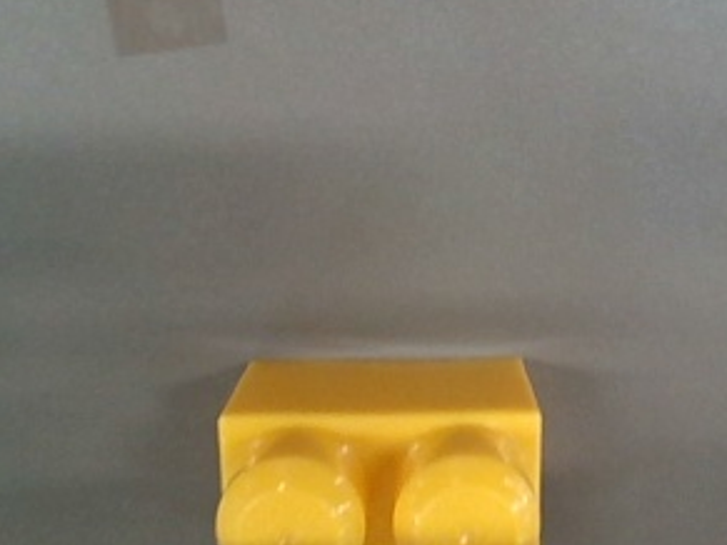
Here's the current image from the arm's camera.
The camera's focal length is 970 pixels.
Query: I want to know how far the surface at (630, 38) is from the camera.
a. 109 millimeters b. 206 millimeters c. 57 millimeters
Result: b
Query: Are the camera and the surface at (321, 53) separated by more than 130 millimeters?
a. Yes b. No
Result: a
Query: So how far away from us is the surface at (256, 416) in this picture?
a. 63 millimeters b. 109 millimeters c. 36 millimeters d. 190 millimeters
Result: d
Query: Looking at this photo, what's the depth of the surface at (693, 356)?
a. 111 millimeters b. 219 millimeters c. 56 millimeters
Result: b
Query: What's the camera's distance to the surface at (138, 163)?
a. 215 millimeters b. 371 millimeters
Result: a
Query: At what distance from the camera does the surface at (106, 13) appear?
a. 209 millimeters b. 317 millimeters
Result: a
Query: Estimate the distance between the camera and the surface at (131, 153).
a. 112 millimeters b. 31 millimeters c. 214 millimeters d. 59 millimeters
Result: c
